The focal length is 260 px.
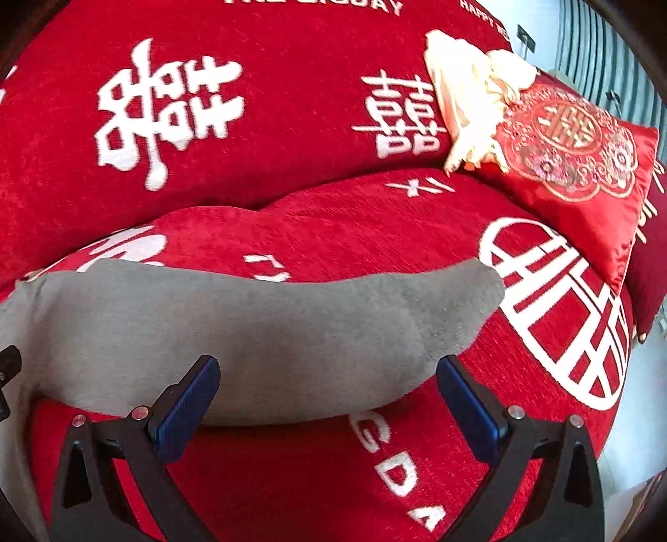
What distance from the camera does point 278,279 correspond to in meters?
0.227

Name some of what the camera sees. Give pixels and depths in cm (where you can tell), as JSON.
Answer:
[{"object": "long gray sleeve", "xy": [292, 329], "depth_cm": 16.9}, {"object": "shiny red pillow", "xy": [575, 167]}, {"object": "cream cloth", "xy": [466, 100], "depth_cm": 30.3}]

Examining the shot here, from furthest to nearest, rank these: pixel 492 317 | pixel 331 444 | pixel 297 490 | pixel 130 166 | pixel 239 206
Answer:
pixel 239 206 > pixel 130 166 > pixel 492 317 > pixel 331 444 > pixel 297 490

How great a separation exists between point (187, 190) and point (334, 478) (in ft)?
1.032

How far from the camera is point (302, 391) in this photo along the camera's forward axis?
13.8 cm

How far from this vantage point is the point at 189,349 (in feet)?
0.468

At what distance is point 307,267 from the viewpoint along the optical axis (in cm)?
23.6

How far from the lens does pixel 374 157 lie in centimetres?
34.0

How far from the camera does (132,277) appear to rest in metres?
0.169

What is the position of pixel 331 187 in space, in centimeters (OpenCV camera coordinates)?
(0.6, -13.4, 33.5)

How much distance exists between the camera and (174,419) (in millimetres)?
65

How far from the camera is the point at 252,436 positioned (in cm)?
12.5

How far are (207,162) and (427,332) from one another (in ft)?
0.937

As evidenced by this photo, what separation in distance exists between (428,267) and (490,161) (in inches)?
11.92

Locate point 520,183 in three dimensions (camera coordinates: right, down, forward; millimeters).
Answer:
(316, -166, 306)

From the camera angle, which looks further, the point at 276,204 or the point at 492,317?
the point at 276,204

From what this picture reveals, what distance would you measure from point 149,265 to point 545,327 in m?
0.346

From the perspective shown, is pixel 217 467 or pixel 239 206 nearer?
pixel 217 467
